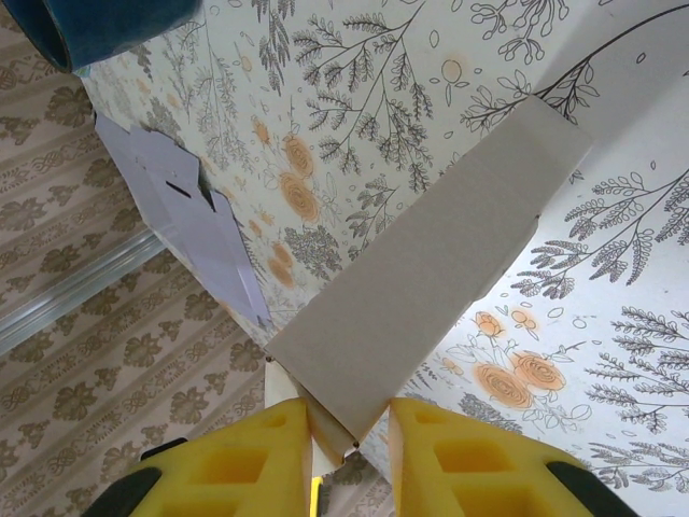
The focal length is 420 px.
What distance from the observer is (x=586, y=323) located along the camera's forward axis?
0.637 ft

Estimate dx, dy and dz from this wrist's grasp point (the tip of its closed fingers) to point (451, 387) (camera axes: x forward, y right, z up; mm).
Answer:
(235, 80, -65)

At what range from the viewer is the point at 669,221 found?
14.1cm

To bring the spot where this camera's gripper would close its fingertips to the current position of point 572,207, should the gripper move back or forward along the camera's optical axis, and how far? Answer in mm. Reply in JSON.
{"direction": "forward", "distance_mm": 71}

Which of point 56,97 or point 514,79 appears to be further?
point 56,97

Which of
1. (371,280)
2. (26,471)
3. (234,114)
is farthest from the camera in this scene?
(26,471)

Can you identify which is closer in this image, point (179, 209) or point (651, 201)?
point (651, 201)

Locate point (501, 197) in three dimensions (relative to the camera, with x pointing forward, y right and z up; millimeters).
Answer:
(122, 44, 18)

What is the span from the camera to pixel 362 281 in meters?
0.102

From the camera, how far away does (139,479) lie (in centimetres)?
6.1

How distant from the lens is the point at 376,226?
269mm

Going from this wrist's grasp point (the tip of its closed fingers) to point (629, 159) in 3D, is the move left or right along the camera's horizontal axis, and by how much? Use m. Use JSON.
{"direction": "right", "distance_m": 0.093}

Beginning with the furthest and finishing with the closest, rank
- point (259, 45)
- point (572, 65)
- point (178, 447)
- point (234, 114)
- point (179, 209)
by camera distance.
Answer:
point (179, 209)
point (234, 114)
point (259, 45)
point (572, 65)
point (178, 447)

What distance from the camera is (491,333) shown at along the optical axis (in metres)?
0.250

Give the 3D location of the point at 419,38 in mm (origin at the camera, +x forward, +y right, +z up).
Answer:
(166, 29, 88)

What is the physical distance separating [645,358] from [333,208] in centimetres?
19.5

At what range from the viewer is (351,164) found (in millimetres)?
247

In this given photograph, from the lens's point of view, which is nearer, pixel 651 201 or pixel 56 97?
pixel 651 201

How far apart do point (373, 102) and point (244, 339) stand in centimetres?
71.6

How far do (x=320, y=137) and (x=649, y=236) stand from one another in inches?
6.86

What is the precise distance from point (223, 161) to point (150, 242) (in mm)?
595

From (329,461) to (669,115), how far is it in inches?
5.35

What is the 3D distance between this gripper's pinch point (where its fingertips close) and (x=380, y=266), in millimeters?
36

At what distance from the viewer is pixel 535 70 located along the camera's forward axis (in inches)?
5.62

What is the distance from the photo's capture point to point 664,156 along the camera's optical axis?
0.430 feet

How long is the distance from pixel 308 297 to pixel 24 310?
25.48 inches

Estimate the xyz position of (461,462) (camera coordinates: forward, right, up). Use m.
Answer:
(0.073, 0.020, -0.035)
